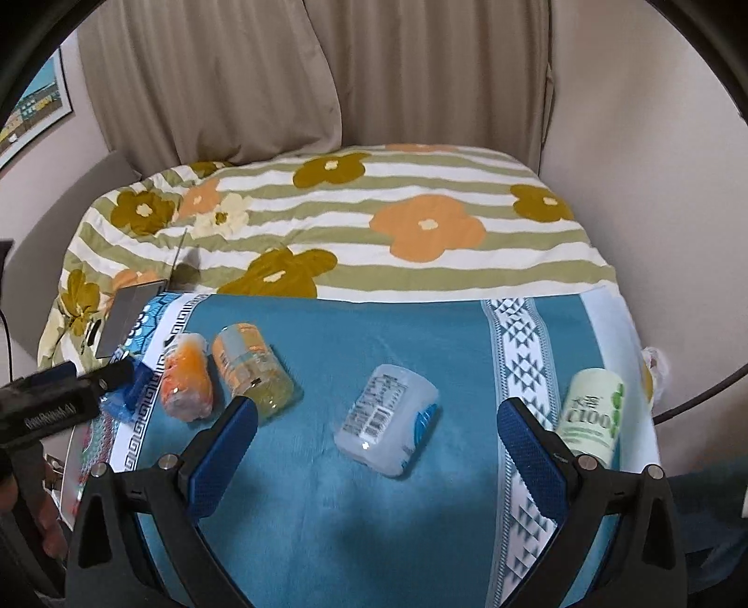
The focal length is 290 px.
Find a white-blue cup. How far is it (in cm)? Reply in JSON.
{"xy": [388, 423], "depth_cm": 19.0}
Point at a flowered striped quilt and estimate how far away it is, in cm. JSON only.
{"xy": [374, 225], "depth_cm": 71.0}
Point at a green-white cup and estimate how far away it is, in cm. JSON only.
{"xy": [592, 416], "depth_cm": 17.0}
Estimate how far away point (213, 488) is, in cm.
6.7
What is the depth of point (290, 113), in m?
0.99
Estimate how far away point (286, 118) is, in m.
1.00
